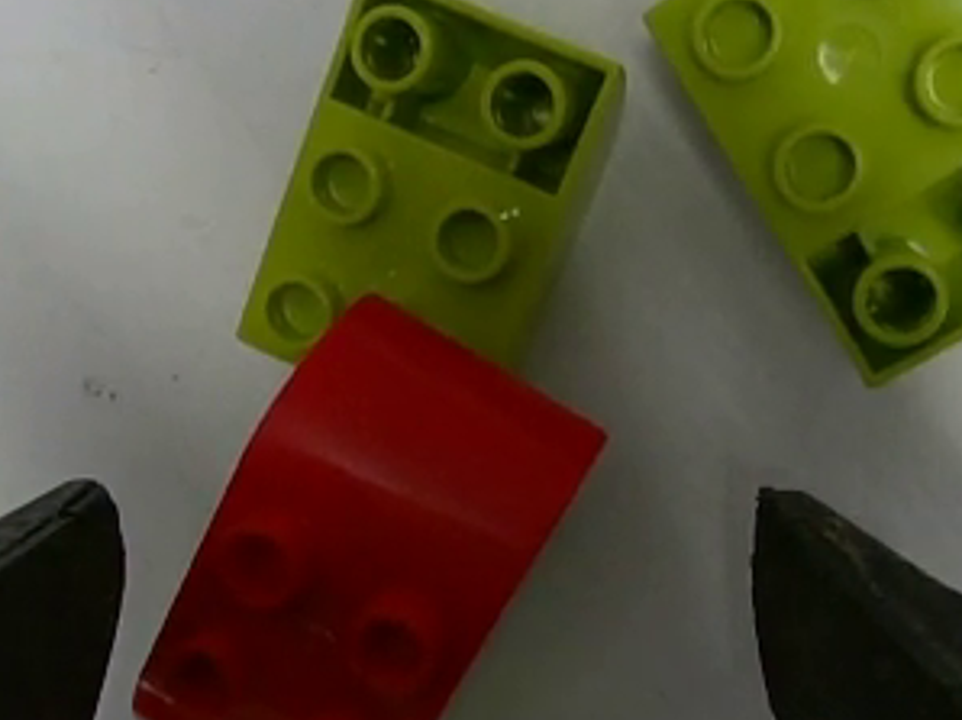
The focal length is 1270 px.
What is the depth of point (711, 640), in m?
0.165
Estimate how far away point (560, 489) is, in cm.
12.8
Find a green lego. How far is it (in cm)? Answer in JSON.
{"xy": [892, 117], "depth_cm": 12.8}
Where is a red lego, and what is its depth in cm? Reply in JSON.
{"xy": [405, 482], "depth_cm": 12.8}
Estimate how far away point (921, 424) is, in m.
0.153
